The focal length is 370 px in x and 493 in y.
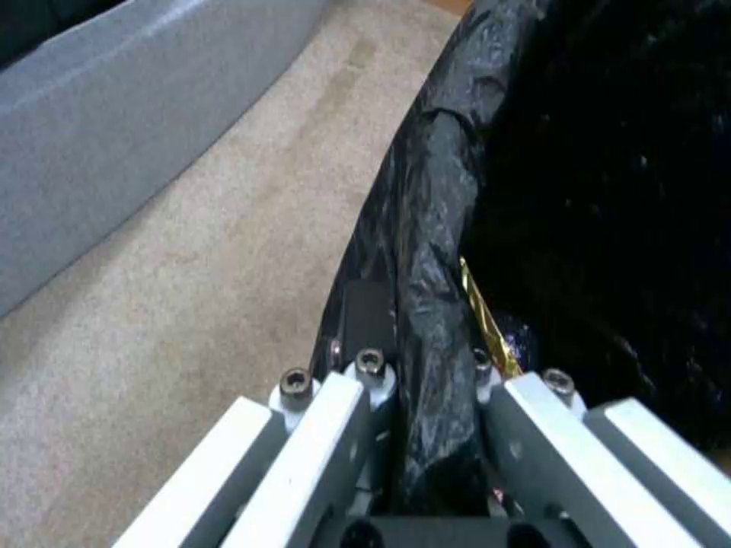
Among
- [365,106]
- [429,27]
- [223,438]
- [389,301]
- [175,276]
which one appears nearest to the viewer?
[223,438]

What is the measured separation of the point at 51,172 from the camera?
397mm

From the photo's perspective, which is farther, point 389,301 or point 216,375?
point 216,375

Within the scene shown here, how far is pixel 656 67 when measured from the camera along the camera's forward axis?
0.534 feet

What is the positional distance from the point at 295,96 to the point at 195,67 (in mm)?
214

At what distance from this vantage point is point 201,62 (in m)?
0.507

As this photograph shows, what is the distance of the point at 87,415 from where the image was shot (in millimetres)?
398

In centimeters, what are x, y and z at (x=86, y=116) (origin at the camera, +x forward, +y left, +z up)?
(40.4, 30.5, 13.0)

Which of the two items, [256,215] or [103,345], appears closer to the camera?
[103,345]

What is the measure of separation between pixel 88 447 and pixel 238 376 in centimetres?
15.6

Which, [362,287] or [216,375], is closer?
[362,287]

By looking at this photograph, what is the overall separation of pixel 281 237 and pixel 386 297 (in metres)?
0.444

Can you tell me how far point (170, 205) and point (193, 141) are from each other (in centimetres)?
8.0

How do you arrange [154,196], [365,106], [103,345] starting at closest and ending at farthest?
[103,345] → [154,196] → [365,106]

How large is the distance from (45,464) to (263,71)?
504 millimetres

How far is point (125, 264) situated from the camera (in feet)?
1.590

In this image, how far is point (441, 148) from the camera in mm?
115

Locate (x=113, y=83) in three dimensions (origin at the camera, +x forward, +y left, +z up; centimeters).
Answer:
(41.5, 28.3, 16.1)

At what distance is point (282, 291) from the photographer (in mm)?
498

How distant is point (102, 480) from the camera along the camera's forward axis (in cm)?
37.2

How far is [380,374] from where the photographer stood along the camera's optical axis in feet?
0.315

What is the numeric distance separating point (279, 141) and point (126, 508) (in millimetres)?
441

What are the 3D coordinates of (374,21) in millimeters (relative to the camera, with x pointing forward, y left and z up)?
(840, -23, 430)
